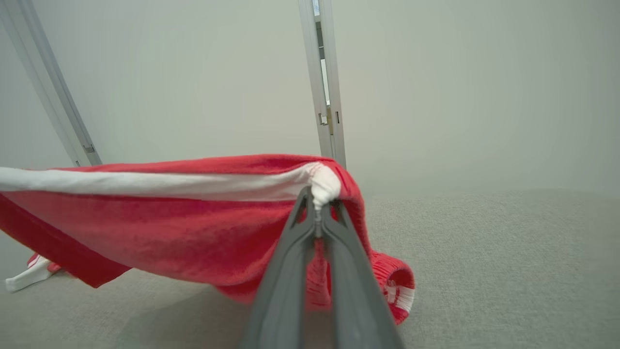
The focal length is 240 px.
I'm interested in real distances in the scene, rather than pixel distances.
The distance from the point at <188, 13> to the point at <60, 137> is 73.0 cm.
The depth of the point at <88, 329> is 27.5 cm.
The camera is separated from the point at <210, 110> by 79.9 cm.
The point at <188, 13> appears at a camera distance of 69.5 cm.
